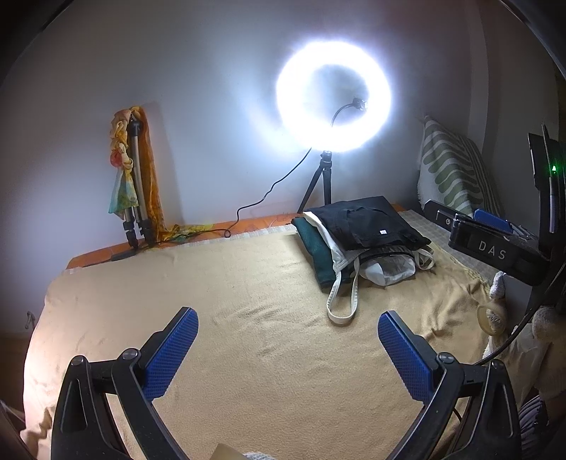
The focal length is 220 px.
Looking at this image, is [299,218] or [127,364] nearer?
[127,364]

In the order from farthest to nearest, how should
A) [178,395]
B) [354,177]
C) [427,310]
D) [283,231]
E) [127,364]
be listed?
[354,177], [283,231], [427,310], [178,395], [127,364]

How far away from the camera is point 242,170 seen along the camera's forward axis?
508mm

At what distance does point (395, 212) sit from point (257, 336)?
1.444 feet

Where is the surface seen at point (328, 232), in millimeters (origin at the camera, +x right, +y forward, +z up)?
(80, 396, 22)

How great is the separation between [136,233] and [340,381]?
0.521 meters

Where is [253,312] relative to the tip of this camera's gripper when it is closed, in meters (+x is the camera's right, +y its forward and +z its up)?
(-0.047, 0.186, -0.069)

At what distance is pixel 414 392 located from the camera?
0.199ft

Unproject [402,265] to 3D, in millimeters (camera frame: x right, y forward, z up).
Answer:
(240, 398, -44)

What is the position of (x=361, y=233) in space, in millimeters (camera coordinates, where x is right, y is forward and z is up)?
(139, 379, 20)

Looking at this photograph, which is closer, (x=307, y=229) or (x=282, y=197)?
(x=307, y=229)

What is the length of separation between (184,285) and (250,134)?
1.194 feet

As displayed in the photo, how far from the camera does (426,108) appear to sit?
596 millimetres

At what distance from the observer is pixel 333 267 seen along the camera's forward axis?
362 millimetres

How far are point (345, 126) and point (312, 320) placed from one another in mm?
447

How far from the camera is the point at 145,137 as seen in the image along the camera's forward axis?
13.66 inches

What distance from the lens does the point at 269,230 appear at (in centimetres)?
52.8

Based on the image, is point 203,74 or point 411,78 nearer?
point 203,74

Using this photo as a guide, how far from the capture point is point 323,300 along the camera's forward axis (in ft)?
1.121

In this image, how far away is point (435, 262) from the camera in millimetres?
432

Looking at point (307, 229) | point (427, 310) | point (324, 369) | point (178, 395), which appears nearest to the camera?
point (178, 395)

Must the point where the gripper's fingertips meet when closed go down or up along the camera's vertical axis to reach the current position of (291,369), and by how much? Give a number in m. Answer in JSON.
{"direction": "down", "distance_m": 0.121}

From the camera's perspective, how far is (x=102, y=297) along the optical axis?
29.7cm

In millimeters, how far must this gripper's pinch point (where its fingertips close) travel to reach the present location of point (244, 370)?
166

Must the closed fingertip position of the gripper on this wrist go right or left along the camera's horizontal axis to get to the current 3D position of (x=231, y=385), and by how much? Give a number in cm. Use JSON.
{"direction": "left", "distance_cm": 6.3}

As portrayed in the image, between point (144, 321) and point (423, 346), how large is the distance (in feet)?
1.167

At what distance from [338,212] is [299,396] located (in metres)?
0.341
